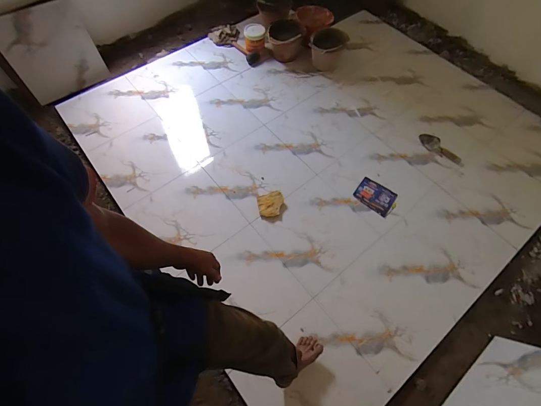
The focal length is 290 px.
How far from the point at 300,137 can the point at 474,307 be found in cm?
129.7

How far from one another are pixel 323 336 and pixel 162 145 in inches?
54.44

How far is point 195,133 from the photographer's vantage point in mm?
2171

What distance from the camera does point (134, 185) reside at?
1.615 metres

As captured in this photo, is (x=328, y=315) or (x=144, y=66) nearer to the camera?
(x=328, y=315)

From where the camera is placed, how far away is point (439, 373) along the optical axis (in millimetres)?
1306

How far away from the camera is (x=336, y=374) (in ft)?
4.133

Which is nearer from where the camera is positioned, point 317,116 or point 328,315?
point 328,315

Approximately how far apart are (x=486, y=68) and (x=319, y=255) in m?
2.069

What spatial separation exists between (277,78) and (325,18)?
1.997ft

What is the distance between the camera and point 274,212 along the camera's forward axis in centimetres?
154.7

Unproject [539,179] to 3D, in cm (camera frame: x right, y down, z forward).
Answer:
(159.7, -13.7, 173.6)

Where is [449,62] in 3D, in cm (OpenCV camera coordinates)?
(138.4, -109.2, 226.8)

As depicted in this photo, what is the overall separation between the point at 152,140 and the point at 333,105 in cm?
121.6

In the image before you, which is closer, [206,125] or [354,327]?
[354,327]

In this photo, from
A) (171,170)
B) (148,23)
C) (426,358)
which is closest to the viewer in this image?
(426,358)

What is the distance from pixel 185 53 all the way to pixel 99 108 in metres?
0.697

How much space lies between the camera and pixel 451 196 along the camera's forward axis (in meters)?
1.650

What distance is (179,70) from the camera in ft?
6.561

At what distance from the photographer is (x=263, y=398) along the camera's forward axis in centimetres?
123.8

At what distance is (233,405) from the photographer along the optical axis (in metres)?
1.235

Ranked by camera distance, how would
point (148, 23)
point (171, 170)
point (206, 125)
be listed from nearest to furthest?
1. point (171, 170)
2. point (206, 125)
3. point (148, 23)

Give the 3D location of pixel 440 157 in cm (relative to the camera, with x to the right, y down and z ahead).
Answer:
(103.4, -27.6, 177.9)
